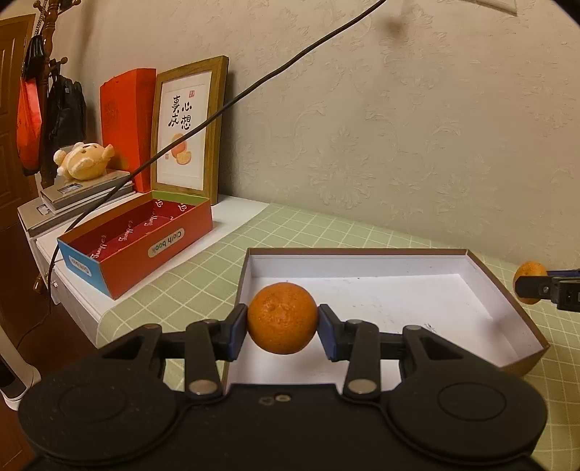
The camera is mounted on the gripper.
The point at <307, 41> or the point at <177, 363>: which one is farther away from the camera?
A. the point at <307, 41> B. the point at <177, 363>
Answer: A.
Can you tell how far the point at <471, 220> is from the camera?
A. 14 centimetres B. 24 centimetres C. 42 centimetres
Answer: C.
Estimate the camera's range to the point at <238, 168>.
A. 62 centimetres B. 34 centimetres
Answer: A.
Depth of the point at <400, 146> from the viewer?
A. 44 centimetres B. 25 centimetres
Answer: A.
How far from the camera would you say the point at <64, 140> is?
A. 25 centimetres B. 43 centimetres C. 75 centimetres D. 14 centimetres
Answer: C.
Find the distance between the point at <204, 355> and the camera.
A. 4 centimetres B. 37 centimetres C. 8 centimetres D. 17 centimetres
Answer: C.
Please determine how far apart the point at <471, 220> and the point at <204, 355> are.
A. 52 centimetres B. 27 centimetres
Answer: A.
